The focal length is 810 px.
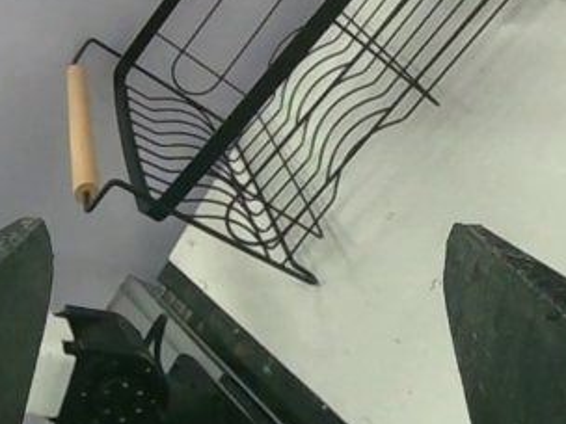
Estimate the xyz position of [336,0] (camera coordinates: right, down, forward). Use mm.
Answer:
(34, -136, 512)

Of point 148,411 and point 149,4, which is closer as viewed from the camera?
point 148,411

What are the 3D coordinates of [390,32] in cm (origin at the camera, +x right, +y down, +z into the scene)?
(9.7, -16.4, 72.7)

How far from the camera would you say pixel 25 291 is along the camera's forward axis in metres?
0.131

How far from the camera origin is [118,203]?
2.840 ft

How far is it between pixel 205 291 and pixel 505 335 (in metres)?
0.662

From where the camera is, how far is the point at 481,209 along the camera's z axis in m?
0.545

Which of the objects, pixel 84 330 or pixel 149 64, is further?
pixel 149 64

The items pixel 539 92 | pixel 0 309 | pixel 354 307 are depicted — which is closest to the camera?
pixel 0 309

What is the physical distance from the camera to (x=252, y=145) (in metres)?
0.815

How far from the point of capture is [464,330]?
136 mm

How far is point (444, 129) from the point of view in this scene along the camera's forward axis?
0.611 meters

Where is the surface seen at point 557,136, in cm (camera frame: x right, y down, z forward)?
(17.7, -4.9, 52.4)

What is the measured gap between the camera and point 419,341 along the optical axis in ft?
1.758

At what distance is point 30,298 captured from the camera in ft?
0.440

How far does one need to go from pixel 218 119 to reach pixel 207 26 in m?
0.100

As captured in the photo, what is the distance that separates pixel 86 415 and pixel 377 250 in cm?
23.6

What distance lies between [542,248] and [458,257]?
1.236ft

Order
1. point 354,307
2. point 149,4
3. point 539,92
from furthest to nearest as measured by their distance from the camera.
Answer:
1. point 149,4
2. point 354,307
3. point 539,92

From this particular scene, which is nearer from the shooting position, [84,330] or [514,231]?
[514,231]

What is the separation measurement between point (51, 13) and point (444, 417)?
1.756 feet

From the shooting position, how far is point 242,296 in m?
0.716

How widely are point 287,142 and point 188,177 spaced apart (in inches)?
8.19
